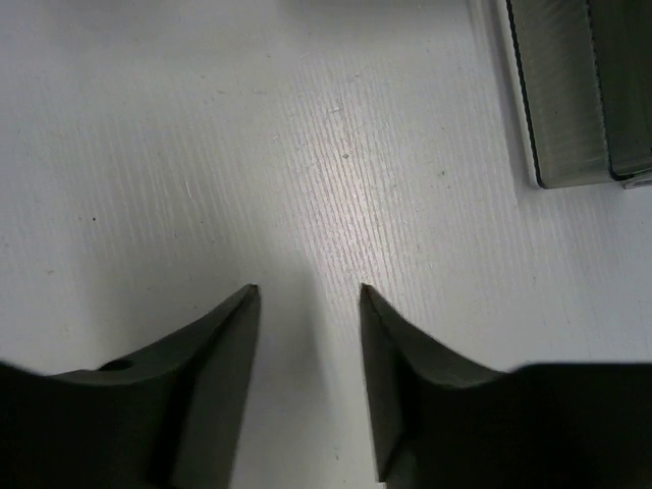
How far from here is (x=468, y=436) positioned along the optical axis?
0.167 ft

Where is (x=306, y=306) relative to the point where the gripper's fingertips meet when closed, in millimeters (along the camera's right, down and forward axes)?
(-4, 13, 60)

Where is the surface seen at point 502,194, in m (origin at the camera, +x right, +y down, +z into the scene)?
(0.098, -0.031, 0.221)

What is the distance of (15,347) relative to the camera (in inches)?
7.63

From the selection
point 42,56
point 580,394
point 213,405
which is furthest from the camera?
point 42,56

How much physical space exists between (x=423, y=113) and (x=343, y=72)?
4.8cm

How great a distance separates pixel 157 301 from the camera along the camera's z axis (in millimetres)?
201

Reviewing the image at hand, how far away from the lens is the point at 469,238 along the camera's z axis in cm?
21.9

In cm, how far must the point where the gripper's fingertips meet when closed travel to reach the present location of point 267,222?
6.9

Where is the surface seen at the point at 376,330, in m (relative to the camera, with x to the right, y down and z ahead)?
(0.014, 0.022, 0.111)

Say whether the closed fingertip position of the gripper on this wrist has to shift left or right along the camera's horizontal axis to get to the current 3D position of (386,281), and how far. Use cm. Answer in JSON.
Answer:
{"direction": "right", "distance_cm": 3.9}

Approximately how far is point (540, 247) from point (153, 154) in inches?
8.44

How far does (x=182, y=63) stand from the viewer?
199 mm

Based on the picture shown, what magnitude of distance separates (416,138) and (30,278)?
0.208 m

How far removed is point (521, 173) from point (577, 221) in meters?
0.044

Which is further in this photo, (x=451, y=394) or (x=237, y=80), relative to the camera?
(x=237, y=80)

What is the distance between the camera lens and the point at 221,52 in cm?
20.1

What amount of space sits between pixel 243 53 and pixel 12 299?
16.7 cm

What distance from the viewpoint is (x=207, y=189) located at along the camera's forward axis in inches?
7.96

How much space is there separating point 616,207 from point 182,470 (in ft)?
0.847

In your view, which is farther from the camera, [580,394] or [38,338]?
[38,338]

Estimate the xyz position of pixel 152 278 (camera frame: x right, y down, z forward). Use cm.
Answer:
(-8.8, 1.4, 20.0)

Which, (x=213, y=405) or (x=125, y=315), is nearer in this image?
(x=213, y=405)

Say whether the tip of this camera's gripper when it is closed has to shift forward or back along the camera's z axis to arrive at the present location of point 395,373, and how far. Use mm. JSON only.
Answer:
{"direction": "back", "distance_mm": 68}

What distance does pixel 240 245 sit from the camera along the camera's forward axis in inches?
8.07

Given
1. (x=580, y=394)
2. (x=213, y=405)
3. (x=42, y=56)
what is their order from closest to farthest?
(x=580, y=394)
(x=213, y=405)
(x=42, y=56)

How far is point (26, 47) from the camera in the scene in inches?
7.49
